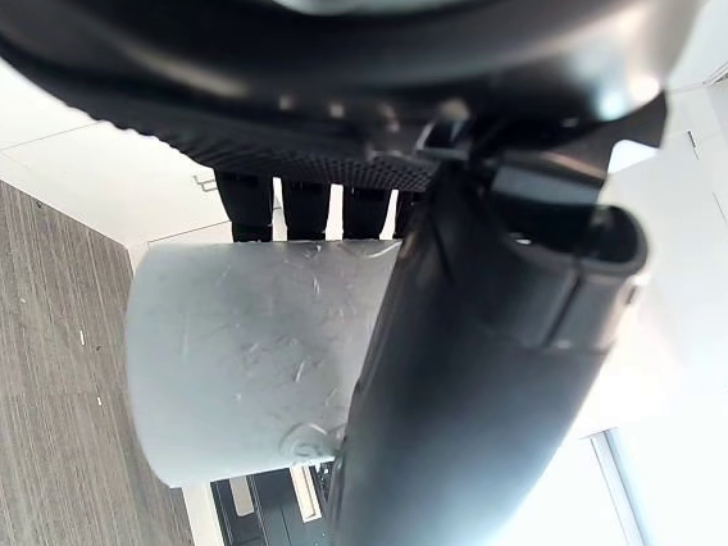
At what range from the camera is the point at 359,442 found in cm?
6.6

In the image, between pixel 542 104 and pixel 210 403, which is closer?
pixel 542 104

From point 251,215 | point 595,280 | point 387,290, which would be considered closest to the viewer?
point 595,280

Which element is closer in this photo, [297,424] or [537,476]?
[537,476]

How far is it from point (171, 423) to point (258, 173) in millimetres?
61

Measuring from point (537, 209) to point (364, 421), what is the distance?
0.142ft

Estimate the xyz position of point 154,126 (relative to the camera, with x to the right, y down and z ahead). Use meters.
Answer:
(-0.034, -0.024, 0.066)

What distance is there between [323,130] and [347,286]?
0.045 meters

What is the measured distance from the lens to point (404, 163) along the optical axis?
7.3 cm

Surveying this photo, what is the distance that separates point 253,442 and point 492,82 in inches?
3.15

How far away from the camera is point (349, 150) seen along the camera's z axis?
2.26 inches

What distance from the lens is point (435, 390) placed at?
0.177ft

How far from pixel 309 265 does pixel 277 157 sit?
2.6 centimetres

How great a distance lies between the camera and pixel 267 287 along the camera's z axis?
9.2 cm

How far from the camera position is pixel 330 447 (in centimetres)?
8.5

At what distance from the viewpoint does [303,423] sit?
0.084m

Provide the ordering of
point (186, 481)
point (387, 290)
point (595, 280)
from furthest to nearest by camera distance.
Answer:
point (186, 481), point (387, 290), point (595, 280)

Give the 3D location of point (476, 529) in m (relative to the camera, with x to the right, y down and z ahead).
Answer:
(0.018, 0.042, 0.061)

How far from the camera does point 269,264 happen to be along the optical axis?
0.095m

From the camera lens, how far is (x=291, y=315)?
8.9 cm

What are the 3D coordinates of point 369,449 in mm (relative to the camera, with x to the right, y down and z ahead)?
(1, 29, 64)

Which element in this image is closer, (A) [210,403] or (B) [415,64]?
(B) [415,64]
